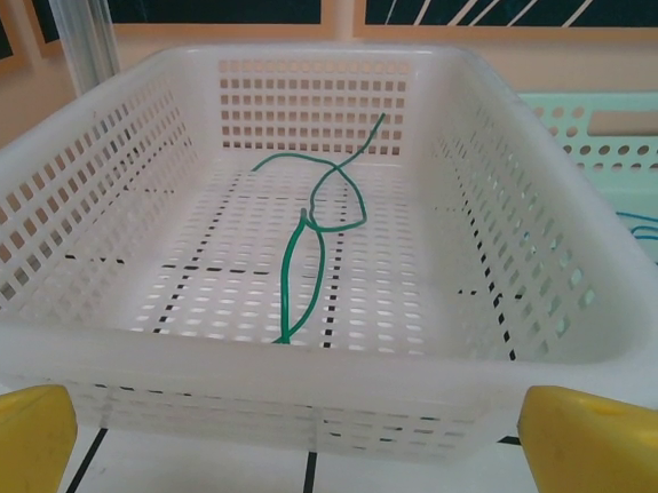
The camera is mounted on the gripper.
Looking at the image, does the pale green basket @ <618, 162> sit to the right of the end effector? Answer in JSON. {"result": true}
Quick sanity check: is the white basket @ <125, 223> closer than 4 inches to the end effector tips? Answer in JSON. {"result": false}
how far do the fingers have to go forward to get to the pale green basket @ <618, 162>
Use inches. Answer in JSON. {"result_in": 11.2}
